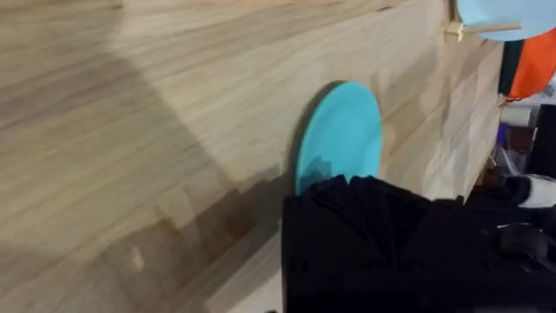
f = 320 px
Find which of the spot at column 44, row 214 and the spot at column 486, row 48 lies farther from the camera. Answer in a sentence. The spot at column 486, row 48 is farther.
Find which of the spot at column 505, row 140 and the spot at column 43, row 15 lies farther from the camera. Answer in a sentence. The spot at column 505, row 140 is farther.
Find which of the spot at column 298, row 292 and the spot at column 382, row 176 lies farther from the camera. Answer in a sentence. The spot at column 382, row 176 is farther.
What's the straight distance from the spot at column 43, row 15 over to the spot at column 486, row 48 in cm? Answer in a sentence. The distance is about 67.6 cm.
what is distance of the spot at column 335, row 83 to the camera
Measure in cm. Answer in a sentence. Its depth is about 21.5 cm.
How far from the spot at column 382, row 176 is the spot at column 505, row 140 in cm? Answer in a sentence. I'd say 221.9 cm.
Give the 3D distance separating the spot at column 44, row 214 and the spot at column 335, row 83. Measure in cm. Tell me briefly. Around 17.6 cm.
